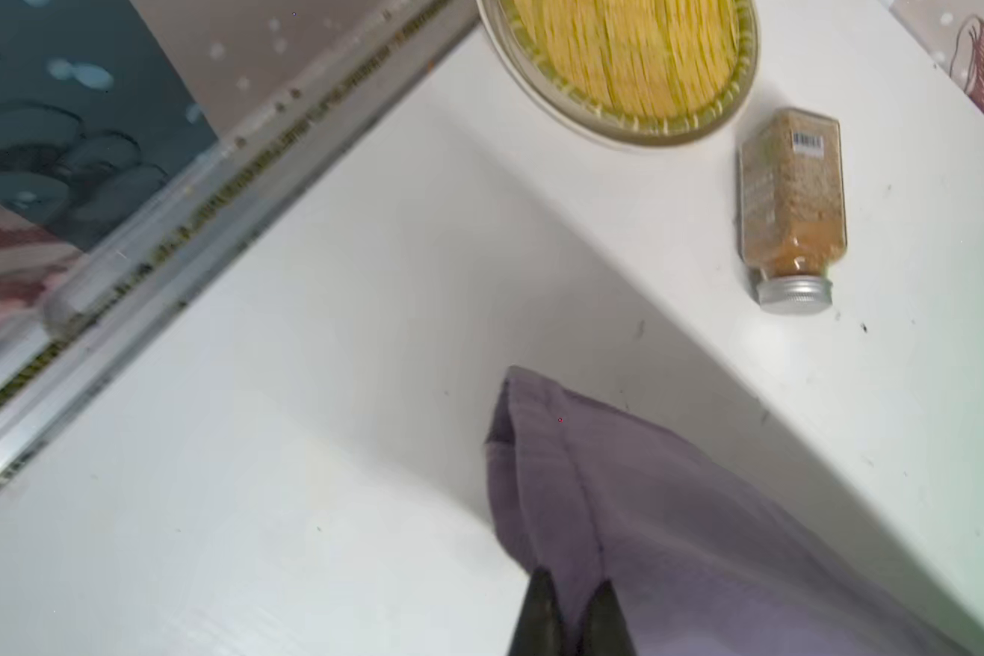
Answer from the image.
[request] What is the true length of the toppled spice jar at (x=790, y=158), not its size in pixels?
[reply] 11.8 cm, roughly.
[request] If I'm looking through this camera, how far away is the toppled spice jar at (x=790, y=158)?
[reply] Roughly 30.4 cm from the viewpoint.
